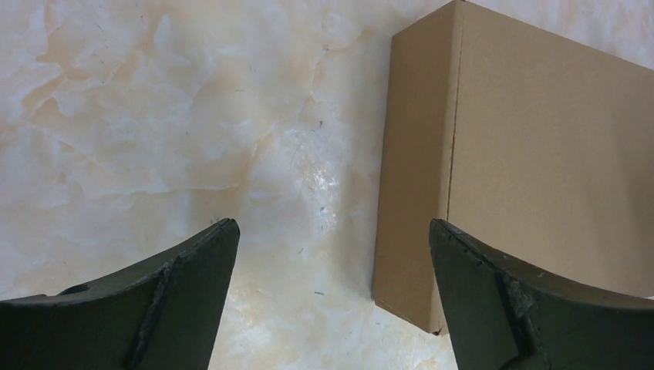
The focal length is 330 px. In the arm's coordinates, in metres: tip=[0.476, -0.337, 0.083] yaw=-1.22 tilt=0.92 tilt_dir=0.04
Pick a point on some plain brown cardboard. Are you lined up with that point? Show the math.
Plain brown cardboard: at (518, 158)
Where the gripper would land if it went straight down: (294, 215)
Offset right in the image ≈ 0.117 m
Offset up in the image ≈ 0.034 m
Image right, in the arm's axes = (cos(yaw), sin(yaw)) = (cos(-1.22), sin(-1.22)) = (0.344, -0.939)
Image up, in the arm's axes = (-sin(yaw), cos(yaw)) = (0.939, 0.344)
Move = offset right × image right + offset up × image up = 0.117 × (0.344, -0.939) + 0.034 × (0.939, 0.344) = (0.072, -0.098) m
Target = tip + move = (0.476, -0.337) + (0.072, -0.098) = (0.548, -0.435) m
Distance to move = √(0.072² + (-0.098)²) = 0.122 m
Lined up (within 0.02 m)? 0.122 ≥ 0.02, so no
